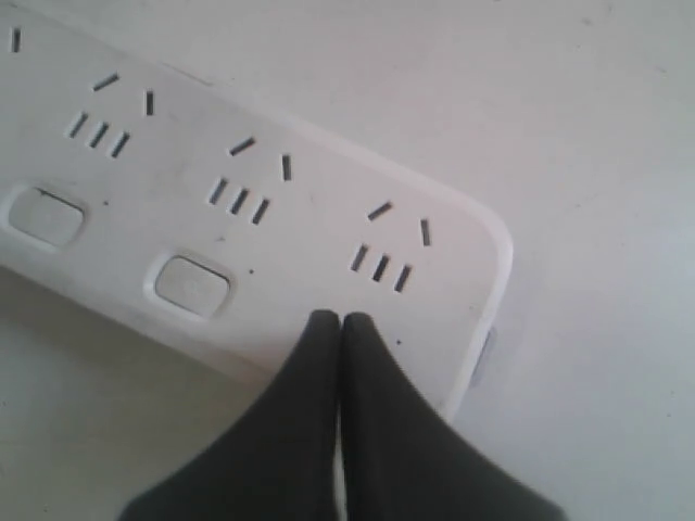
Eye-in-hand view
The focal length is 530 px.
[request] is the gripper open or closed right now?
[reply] Looks closed
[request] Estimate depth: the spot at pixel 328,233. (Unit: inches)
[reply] 5.5 inches.
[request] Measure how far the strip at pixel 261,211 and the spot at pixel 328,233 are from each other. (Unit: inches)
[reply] 0.7 inches.
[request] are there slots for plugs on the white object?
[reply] Yes, it has several sets of dark plug slots.
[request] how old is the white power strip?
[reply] Can't tell its age from a photo.
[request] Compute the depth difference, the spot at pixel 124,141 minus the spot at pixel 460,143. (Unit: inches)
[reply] -2.3 inches.
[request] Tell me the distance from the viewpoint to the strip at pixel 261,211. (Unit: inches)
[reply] 5.5 inches.
